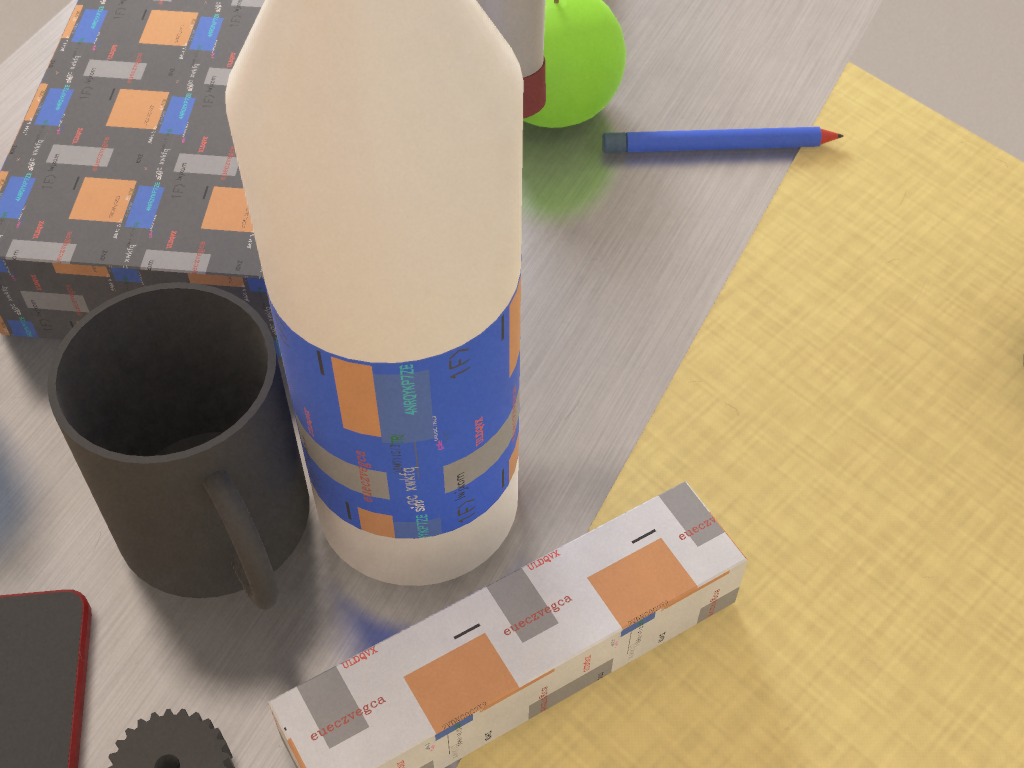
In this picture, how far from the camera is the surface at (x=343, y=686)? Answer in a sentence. The distance between the lens and the surface at (x=343, y=686) is 19.2 in.
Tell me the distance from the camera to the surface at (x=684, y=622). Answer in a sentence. Seen from the camera, the surface at (x=684, y=622) lies at a depth of 21.0 in.
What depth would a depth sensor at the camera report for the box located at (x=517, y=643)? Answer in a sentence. The box located at (x=517, y=643) sits 19.6 in from the camera.
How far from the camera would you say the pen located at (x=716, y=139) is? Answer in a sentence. The z-distance from the camera to the pen located at (x=716, y=139) is 27.5 in.
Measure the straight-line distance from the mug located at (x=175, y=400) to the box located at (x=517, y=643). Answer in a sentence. The distance of the mug located at (x=175, y=400) from the box located at (x=517, y=643) is about 7.4 in.
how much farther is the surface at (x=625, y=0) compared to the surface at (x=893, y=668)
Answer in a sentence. The front-to-back separation from the surface at (x=893, y=668) back to the surface at (x=625, y=0) is 9.7 in.
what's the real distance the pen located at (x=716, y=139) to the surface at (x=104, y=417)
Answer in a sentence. The pen located at (x=716, y=139) and the surface at (x=104, y=417) sit about 13.7 in from each other.
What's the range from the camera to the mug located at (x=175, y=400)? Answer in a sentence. The range from the camera to the mug located at (x=175, y=400) is 22.4 in.
